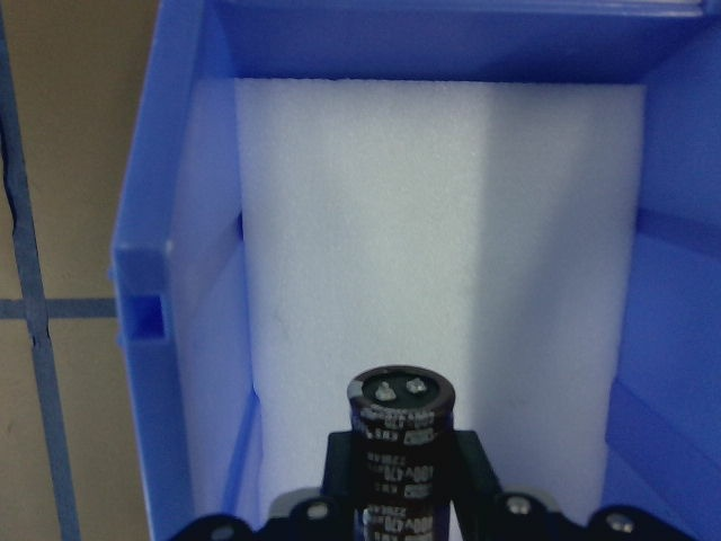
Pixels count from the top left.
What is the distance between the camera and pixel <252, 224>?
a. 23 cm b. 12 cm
a. 23 cm

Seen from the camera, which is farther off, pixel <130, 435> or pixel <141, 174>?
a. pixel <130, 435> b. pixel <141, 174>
a. pixel <130, 435>

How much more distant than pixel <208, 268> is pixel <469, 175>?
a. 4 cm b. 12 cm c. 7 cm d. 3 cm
c. 7 cm

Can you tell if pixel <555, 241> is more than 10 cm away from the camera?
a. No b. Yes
b. Yes

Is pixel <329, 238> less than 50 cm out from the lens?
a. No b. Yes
b. Yes

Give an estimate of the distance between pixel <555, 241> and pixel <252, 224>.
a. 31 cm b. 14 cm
b. 14 cm

